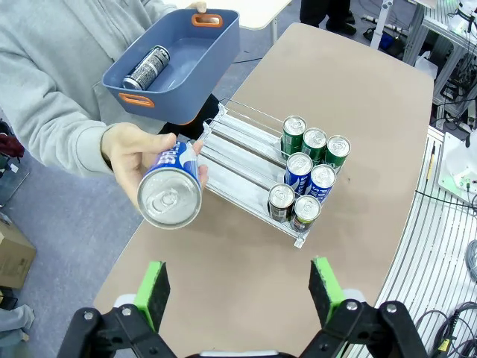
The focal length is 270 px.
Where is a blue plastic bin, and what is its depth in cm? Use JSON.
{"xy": [201, 71], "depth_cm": 46.8}
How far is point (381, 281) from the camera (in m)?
0.541
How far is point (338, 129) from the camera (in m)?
0.707
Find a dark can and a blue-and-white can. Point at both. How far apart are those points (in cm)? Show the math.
Dark can: pixel (141, 77), depth ≈ 50.5 cm
Blue-and-white can: pixel (322, 180), depth ≈ 50.4 cm
Offset in the image plane ≈ 42.2 cm
Depth offset = 50.5 − 50.4 = 0.1 cm
Distance = √(offset in the image plane² + depth offset²) = √(42.2² + 0.1²) = 42.2 cm
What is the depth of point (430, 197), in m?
0.726
